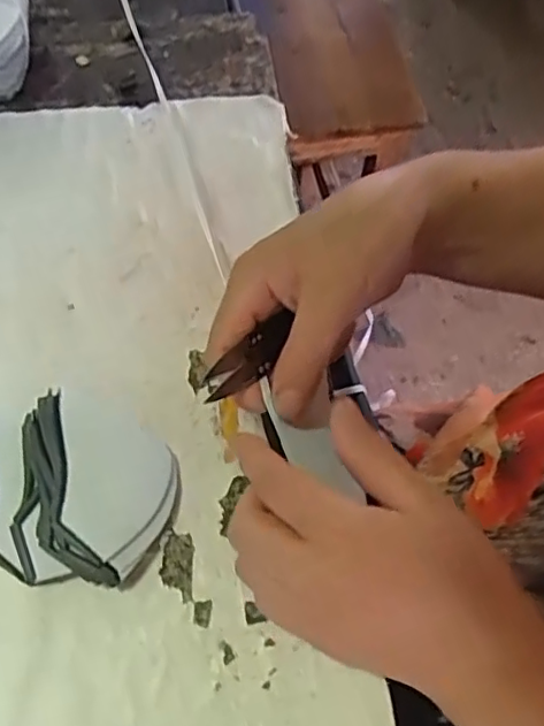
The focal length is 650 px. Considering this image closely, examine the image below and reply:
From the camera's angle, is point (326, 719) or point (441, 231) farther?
point (441, 231)

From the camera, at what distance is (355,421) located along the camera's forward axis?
29.8 cm

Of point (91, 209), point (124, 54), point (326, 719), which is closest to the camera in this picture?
point (326, 719)

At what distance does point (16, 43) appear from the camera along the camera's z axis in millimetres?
470

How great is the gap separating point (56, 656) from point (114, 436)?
0.120 metres

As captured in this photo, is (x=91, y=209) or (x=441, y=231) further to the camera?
(x=91, y=209)

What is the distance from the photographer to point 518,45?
1.837 m

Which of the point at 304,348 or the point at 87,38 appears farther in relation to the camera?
the point at 87,38

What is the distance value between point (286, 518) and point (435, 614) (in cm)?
7.2

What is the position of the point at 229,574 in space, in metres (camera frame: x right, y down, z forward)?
(-0.023, 0.111, 0.322)

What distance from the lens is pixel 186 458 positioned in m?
0.355

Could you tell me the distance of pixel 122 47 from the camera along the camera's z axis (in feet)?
1.761

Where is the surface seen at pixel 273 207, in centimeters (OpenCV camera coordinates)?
(-0.2, -9.5, 47.2)

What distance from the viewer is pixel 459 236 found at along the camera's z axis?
0.361 m

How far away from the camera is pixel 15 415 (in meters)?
0.357

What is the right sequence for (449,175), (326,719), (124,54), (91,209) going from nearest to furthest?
(326,719), (449,175), (91,209), (124,54)

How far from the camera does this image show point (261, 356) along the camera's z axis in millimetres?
328

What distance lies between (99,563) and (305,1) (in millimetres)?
890

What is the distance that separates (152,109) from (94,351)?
0.199m

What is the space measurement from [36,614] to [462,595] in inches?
8.01

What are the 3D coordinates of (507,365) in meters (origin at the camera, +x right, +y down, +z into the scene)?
(0.442, 0.026, 1.323)

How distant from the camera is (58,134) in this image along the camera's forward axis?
0.489 meters

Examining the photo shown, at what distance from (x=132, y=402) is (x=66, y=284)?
93mm
